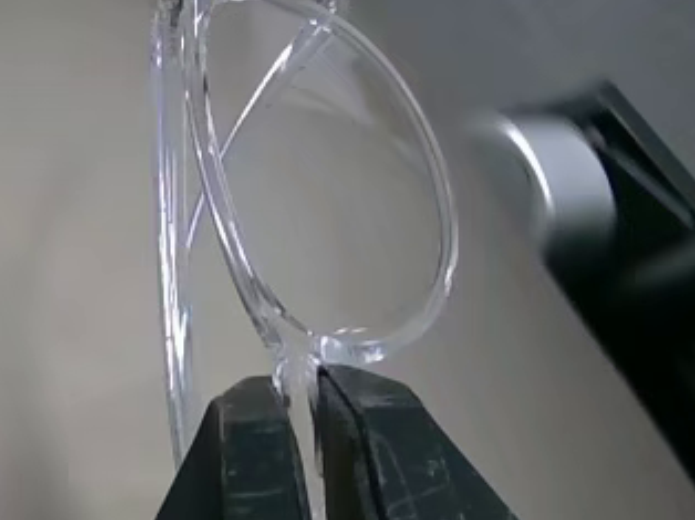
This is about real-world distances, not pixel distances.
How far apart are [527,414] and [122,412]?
73 mm

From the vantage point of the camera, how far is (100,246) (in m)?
0.16

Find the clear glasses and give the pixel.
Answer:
(313, 191)

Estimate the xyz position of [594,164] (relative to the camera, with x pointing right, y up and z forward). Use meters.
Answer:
(0.097, 0.037, 0.371)

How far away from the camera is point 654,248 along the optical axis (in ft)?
1.14

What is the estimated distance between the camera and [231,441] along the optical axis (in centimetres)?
7.7

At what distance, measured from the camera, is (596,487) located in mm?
160

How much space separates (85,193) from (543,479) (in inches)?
3.85

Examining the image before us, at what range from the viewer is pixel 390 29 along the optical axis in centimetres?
19.9

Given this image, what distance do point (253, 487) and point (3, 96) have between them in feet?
0.40

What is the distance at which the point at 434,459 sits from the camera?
0.08 metres

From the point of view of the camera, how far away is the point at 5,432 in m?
0.13

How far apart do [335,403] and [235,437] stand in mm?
12

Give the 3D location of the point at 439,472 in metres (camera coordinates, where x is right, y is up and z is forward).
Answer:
(0.008, -0.019, 0.077)

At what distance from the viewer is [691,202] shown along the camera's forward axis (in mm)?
376
